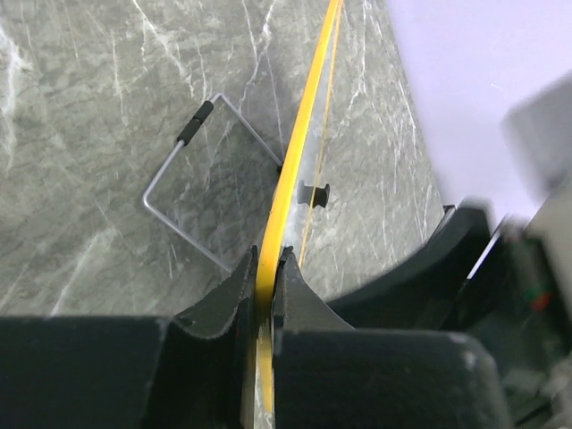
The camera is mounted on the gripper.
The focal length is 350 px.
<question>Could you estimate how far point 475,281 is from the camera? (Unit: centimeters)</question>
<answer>It's 15.4 cm away.</answer>
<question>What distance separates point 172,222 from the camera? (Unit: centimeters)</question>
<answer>About 30.4 cm from the camera.</answer>
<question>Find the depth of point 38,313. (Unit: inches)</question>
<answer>Roughly 9.1 in from the viewpoint.</answer>
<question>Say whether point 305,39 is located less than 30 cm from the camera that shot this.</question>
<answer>no</answer>
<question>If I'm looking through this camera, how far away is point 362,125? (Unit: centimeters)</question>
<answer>Estimated at 55.1 cm.</answer>
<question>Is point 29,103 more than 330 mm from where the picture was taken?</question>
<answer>no</answer>
